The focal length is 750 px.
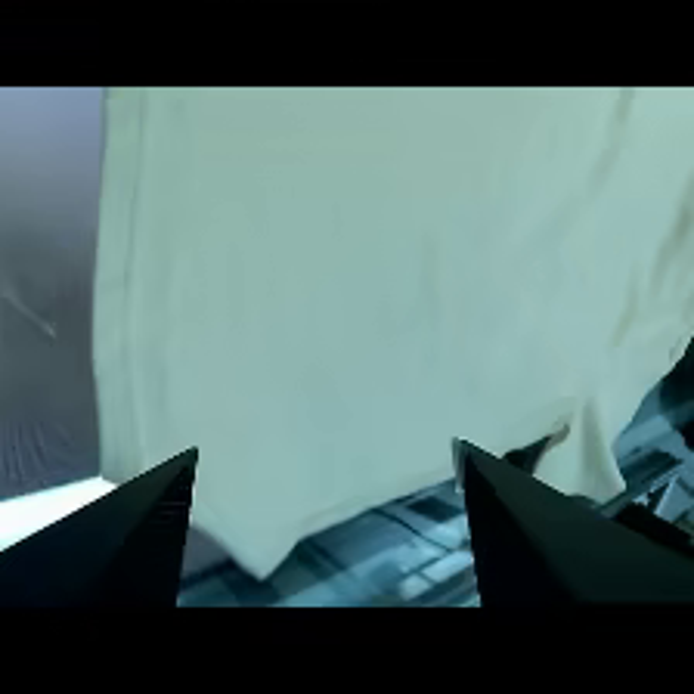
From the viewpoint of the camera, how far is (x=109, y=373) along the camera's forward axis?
0.295m

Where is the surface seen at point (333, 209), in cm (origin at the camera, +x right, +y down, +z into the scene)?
(0.4, -6.6, 33.0)

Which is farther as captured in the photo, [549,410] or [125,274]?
[549,410]

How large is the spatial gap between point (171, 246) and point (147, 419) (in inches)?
3.10

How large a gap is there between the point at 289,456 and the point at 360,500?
96 millimetres

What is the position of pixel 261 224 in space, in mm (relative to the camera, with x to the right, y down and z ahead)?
(-25, -55, 306)

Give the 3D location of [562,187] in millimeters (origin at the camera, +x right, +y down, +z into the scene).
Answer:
(148, -106, 460)

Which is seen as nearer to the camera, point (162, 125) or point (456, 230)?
point (162, 125)

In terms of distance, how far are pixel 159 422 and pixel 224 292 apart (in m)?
0.064

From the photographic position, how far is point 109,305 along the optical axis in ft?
0.920

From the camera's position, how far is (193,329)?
30.9 centimetres

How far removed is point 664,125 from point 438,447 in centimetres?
26.8

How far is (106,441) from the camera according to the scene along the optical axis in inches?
12.20

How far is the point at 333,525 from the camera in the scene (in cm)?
46.5

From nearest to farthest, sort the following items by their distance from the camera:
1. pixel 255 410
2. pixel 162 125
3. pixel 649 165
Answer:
pixel 162 125 < pixel 255 410 < pixel 649 165

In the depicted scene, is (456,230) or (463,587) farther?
(463,587)

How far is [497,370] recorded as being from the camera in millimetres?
515

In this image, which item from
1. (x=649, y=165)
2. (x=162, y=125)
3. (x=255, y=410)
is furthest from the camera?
(x=649, y=165)

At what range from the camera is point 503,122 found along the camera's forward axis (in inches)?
15.19

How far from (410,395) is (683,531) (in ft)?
1.591

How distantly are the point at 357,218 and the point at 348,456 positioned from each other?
155 millimetres

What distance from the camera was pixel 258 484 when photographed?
38.9 centimetres

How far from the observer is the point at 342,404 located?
15.97 inches
